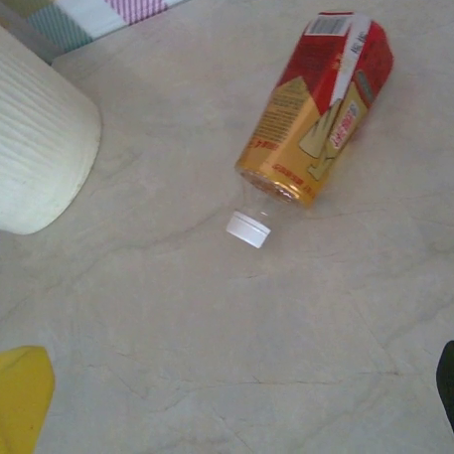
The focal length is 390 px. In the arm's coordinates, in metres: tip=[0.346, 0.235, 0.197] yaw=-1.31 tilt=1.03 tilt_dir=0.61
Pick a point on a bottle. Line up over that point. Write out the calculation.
Bottle: at (318, 126)
Spot straight below the gripper: (400, 393)
Gap right in the image ≈ -0.010 m
Gap up in the image ≈ 0.166 m
Image right, in the arm's axes = (cos(yaw), sin(yaw)) = (cos(-1.31), sin(-1.31)) = (0.258, -0.966)
Image up, in the arm's axes = (-sin(yaw), cos(yaw)) = (0.966, 0.258)
Move = gap right * image right + gap up * image up = -0.010 * (0.258, -0.966) + 0.166 * (0.966, 0.258) = (0.158, 0.052) m
Goal = tip + move = (0.346, 0.235) + (0.158, 0.052) = (0.504, 0.287) m
Distance to move = sqrt(0.158^2 + 0.052^2) = 0.166 m
Already lined up (within 0.02 m)? 0.166 >= 0.02, so no
